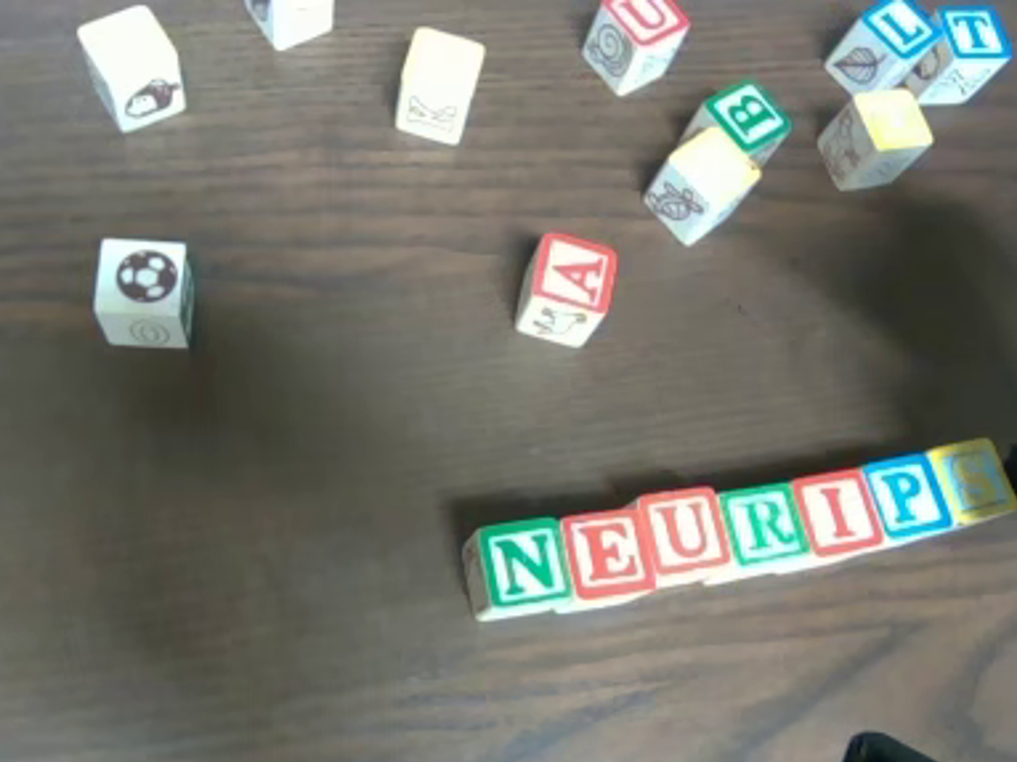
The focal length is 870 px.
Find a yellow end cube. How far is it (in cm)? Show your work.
Position in the image: (978, 479)
Edge pixels: (959, 444), (987, 518)
Span in the image = √((987 − 959)² + (518 − 444)²) = 79 px
Actual span ≈ 3.0 cm
Distance from the camera = focal length × actual span / span in the image = 870 × 3.0 / 79 = 33.0 cm
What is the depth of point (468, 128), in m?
0.382
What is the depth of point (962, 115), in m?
0.420
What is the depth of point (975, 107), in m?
0.423
